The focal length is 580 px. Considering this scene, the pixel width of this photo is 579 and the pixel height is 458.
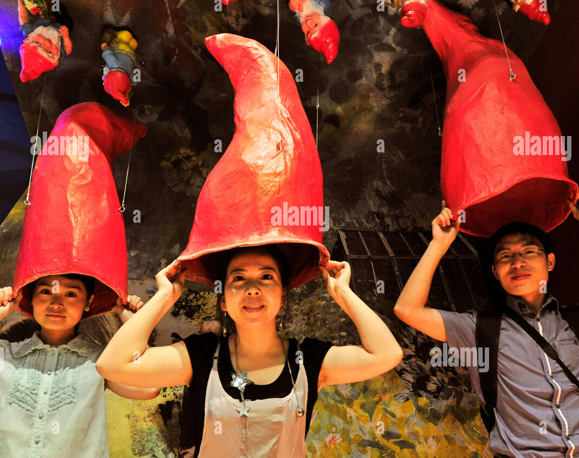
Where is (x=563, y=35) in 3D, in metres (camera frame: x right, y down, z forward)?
(1.16, -0.82, 2.47)

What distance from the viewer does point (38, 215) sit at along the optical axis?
81.0 inches

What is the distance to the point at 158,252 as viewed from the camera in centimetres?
252

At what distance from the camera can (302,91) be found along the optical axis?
263 centimetres

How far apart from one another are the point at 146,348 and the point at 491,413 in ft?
3.78

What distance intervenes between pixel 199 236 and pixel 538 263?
1167 millimetres

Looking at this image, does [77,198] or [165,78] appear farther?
[165,78]

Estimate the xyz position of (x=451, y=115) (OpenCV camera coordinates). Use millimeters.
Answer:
(607, -425, 2179)

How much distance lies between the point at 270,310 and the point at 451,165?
82cm

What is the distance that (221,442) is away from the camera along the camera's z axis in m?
1.77

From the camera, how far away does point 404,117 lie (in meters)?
2.64

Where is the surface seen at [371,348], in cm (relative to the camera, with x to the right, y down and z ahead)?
(25, 37, 179)

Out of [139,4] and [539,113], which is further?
[139,4]

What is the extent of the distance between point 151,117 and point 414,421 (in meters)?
1.71

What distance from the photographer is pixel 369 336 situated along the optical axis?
1.80 m

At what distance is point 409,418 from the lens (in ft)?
7.39

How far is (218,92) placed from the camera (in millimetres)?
2638

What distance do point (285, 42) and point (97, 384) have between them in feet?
5.19

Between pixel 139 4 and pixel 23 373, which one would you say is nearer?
pixel 23 373

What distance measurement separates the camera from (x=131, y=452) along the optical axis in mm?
2203

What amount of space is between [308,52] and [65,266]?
136 cm
